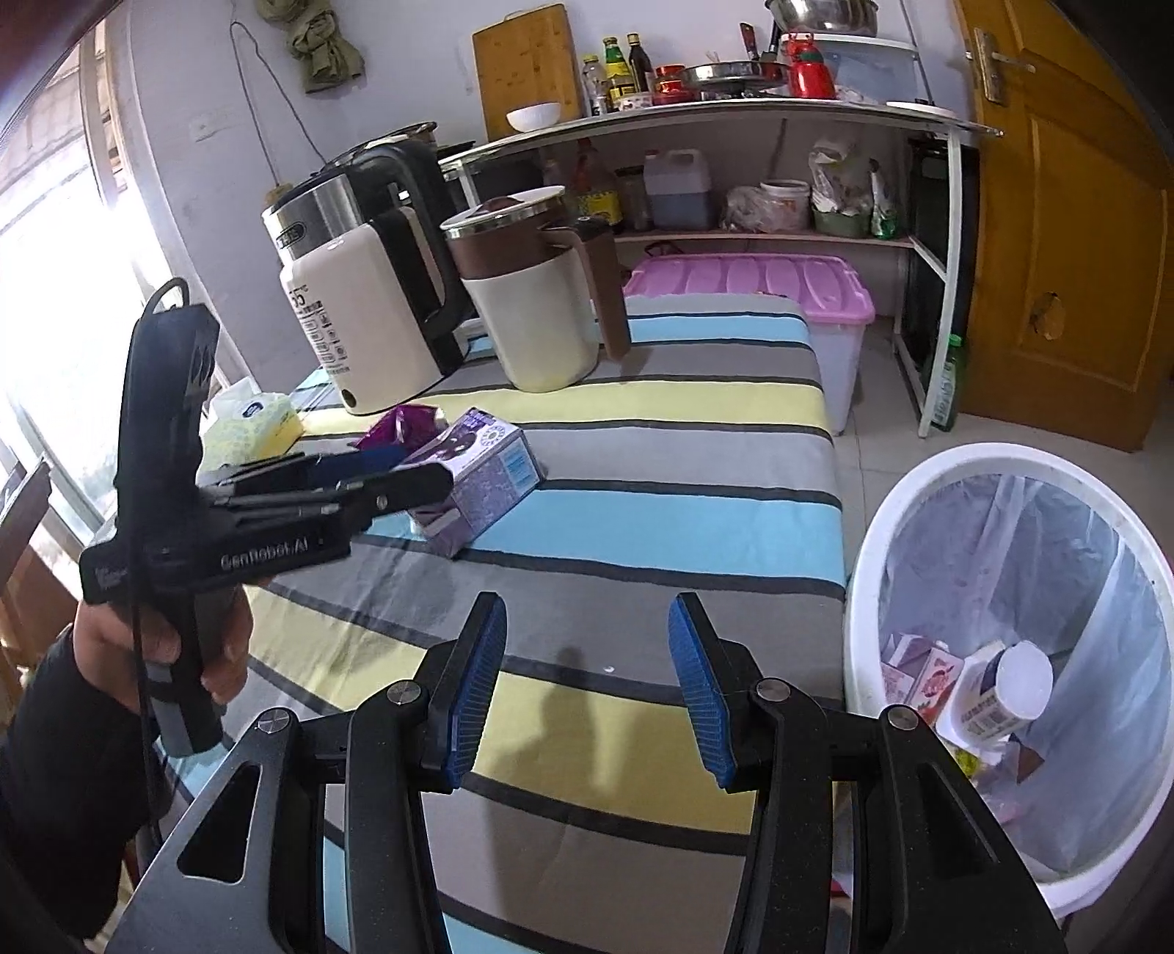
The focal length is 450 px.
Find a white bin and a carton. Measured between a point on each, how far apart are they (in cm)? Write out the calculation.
White bin: at (867, 588), depth ≈ 15.2 cm
Carton: at (475, 477), depth ≈ 22.1 cm
Gap across the image ≈ 17.3 cm
Depth gap = 22.1 - 15.2 = 6.9 cm
Distance = sqrt(gap across the image^2 + depth gap^2) = sqrt(17.3^2 + 6.9^2) = 18.6 cm
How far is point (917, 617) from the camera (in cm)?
21.9
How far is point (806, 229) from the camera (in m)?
0.87
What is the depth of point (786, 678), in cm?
14.4
